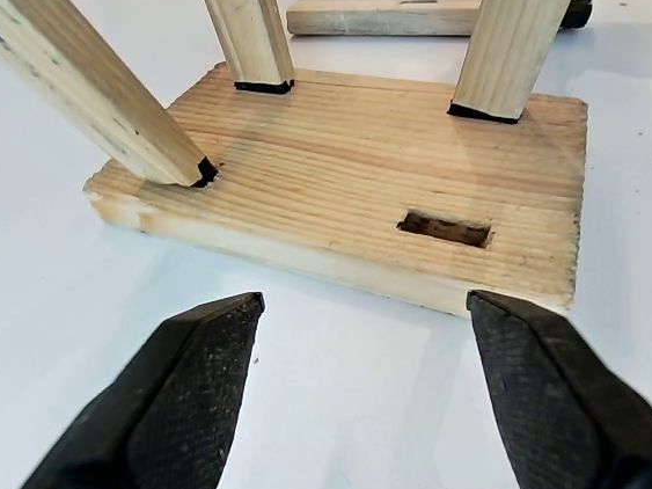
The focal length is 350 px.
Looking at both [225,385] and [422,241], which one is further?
[422,241]

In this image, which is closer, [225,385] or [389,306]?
[225,385]

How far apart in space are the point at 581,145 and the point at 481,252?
9.1 cm

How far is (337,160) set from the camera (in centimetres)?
19.4

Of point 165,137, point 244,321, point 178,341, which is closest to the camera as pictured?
point 178,341

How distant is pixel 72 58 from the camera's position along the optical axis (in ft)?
0.476

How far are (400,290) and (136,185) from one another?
15.6 cm

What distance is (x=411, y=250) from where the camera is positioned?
0.149 m

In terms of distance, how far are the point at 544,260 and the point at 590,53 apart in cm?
22.7

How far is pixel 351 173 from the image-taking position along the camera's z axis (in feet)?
0.611

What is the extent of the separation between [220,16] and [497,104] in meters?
0.168

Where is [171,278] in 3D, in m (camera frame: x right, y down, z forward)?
(-0.078, 0.018, 0.186)

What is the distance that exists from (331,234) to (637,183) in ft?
0.546

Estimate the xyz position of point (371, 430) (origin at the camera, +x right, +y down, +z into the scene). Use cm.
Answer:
(1.7, 6.9, 12.3)

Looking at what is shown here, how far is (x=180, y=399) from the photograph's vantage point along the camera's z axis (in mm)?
61

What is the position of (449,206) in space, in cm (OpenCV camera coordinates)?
(5.8, -1.7, 16.1)

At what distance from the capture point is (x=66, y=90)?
15.5 centimetres

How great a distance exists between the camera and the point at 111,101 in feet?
0.521

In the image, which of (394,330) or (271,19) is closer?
(394,330)

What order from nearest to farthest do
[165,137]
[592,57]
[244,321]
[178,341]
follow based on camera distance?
[178,341]
[244,321]
[165,137]
[592,57]

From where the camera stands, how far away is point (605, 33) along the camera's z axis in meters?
0.281

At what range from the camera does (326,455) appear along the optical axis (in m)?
0.120

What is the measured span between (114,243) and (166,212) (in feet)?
0.139
